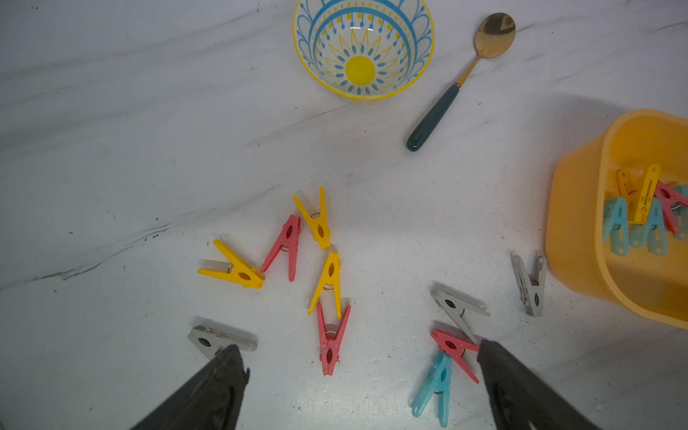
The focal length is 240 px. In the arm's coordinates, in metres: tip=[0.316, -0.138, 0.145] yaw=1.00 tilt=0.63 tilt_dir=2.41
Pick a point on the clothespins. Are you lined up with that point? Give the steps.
Clothespins: at (329, 353)
Going straight down, the gripper lands at: (337, 298)
Gap right in the picture ≈ -0.007 m
Gap up in the picture ≈ -0.045 m
Picture right, in the arm's axes = (cos(yaw), sin(yaw)) = (cos(1.00), sin(1.00)) = (0.540, 0.841)
Picture up, in the arm's axes = (-sin(yaw), cos(yaw)) = (-0.841, 0.540)
Move = gap right × picture right + gap up × picture up = -0.007 × (0.540, 0.841) + (-0.045) × (-0.841, 0.540) = (0.034, -0.030) m
Target = tip + move = (0.316, -0.138) + (0.034, -0.030) = (0.350, -0.168) m
Length of the move = √(0.034² + (-0.030)²) = 0.045 m
Lined up (within 0.02 m)? 0.045 ≥ 0.02, so no
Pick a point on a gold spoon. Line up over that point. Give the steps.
Gold spoon: at (447, 97)
Going straight down, the gripper lands at: (337, 298)
Gap right in the picture ≈ 0.113 m
Gap up in the picture ≈ 0.185 m
Picture right, in the arm's axes = (cos(yaw), sin(yaw)) = (cos(1.00), sin(1.00)) = (0.540, 0.841)
Picture up, in the arm's axes = (-sin(yaw), cos(yaw)) = (-0.841, 0.540)
Move = gap right × picture right + gap up × picture up = 0.113 × (0.540, 0.841) + 0.185 × (-0.841, 0.540) = (-0.095, 0.195) m
Target = tip + move = (0.316, -0.138) + (-0.095, 0.195) = (0.221, 0.057) m
Length of the move = √((-0.095)² + 0.195²) = 0.217 m
Lined up before moving (within 0.02 m)? 0.217 ≥ 0.02, so no
